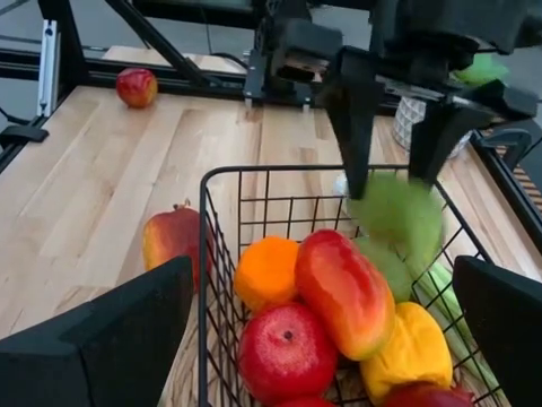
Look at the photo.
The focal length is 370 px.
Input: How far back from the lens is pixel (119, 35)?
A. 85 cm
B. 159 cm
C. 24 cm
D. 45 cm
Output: A.
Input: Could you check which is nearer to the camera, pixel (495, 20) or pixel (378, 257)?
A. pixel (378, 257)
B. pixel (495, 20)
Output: B.
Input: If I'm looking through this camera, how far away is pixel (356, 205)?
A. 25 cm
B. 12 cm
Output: A.
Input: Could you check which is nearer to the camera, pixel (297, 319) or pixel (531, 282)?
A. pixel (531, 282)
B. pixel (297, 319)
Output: A.
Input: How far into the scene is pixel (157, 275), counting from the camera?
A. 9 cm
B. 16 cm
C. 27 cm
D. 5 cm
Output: A.
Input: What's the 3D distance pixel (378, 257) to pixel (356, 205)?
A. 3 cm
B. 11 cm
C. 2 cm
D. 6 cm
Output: B.
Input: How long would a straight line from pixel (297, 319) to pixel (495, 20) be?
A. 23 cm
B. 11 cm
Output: A.
